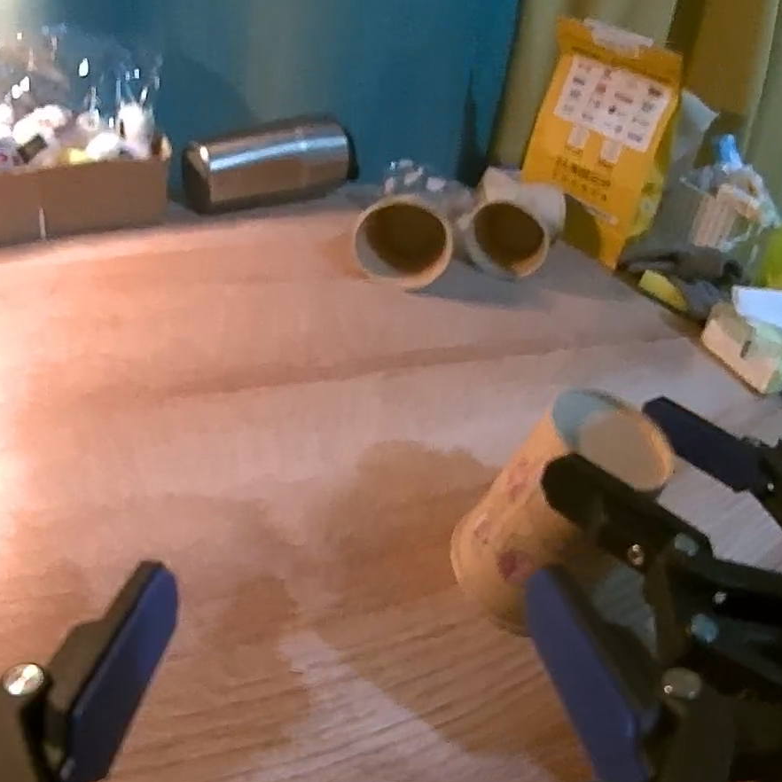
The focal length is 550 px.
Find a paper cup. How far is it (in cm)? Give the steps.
Location: (402, 236)
Endpoints: (355, 225), (451, 257)
Apparent span = sqrt((451 - 355)**2 + (257 - 225)**2) = 101 px
Physical span ~ 7.7 cm
Depth = focal length * physical span / apparent span = 550 * 7.7 / 101 = 41.9 cm
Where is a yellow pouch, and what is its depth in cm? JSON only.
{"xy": [604, 128], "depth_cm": 46.5}
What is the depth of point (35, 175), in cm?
34.2
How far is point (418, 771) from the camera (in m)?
0.158
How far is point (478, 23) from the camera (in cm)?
50.0
